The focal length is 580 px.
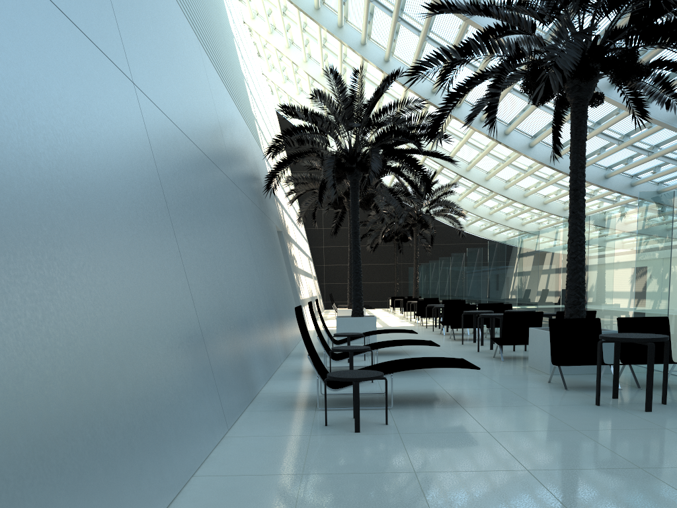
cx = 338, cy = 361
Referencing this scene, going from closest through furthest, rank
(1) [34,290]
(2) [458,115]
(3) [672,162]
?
(1) [34,290], (3) [672,162], (2) [458,115]

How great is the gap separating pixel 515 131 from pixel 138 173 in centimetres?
1820

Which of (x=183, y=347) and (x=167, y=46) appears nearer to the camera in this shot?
(x=183, y=347)

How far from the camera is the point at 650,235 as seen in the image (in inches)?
330

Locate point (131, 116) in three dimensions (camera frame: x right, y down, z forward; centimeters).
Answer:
(-175, -207, 486)

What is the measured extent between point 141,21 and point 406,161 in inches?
350

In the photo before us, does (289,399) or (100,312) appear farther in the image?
(289,399)

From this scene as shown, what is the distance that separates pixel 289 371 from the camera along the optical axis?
9597 mm

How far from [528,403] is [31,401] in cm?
544

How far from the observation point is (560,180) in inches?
910

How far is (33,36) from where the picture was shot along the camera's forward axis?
3304mm

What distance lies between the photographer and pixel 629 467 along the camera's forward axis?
4203 millimetres

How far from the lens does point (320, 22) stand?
63.8ft

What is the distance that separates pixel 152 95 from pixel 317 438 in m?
3.78

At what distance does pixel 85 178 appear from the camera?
356cm

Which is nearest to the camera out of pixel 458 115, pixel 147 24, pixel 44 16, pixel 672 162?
pixel 44 16

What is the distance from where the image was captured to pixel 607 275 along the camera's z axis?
1043 cm

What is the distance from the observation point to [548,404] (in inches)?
256

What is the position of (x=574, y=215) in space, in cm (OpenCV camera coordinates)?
(362, -223, 885)

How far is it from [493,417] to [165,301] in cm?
341

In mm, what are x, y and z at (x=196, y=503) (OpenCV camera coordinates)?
(-907, 906, 3668)

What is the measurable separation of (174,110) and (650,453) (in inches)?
236

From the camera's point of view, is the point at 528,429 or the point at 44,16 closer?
the point at 44,16
